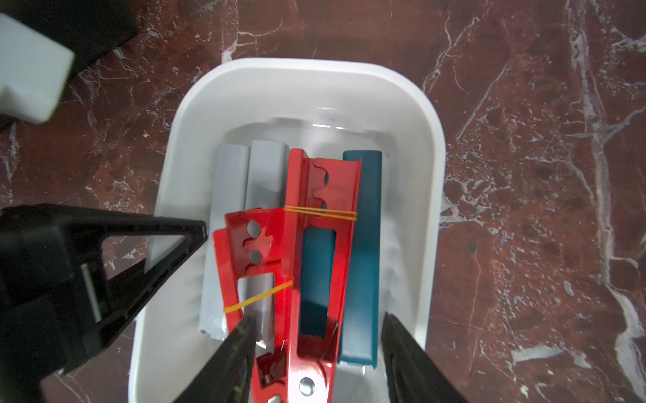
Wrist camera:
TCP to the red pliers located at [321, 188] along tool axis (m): 0.068
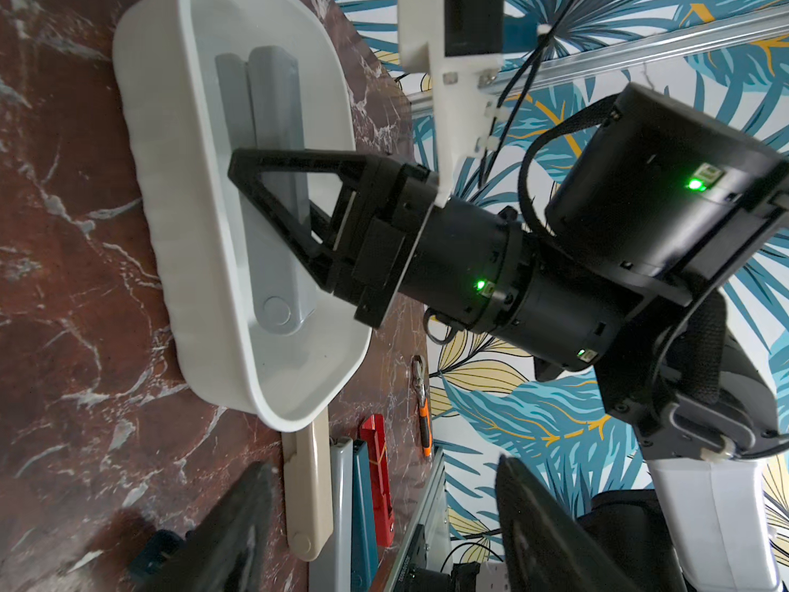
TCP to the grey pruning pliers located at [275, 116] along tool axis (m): 0.134
